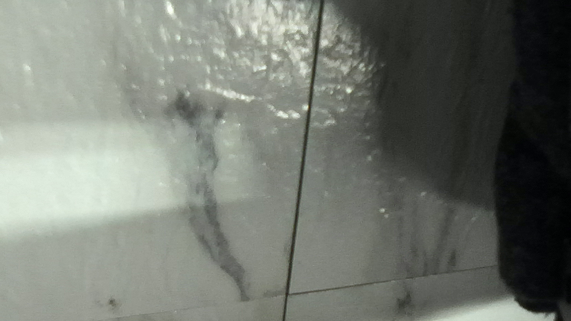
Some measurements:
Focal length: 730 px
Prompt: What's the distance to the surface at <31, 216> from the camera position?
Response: Close to 0.179 m.

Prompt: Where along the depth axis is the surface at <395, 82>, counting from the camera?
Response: Maybe 0.183 m.

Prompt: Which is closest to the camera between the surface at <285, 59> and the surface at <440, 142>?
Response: The surface at <285, 59>.

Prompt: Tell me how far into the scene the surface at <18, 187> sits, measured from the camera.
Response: Maybe 0.173 m.

